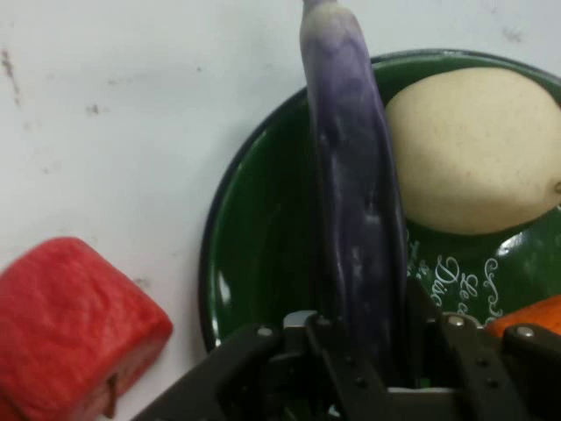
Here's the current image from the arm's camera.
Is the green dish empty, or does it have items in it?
It has items in it.
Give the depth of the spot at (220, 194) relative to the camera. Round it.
Roughly 24 centimeters.
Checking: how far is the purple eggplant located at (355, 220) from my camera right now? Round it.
Around 16 centimeters.
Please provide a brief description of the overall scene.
A black gripper is positioned at a long purple eggplant above a dark green dish on a whitish, marked surface. A pale rounded item and part of an orange item are also visible at the dish. A red, block-like object rests on the surface to the left.
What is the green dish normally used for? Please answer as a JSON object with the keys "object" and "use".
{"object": "green dish", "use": "holding or serving food"}
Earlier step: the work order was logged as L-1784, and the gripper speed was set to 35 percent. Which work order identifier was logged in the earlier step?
L-1784
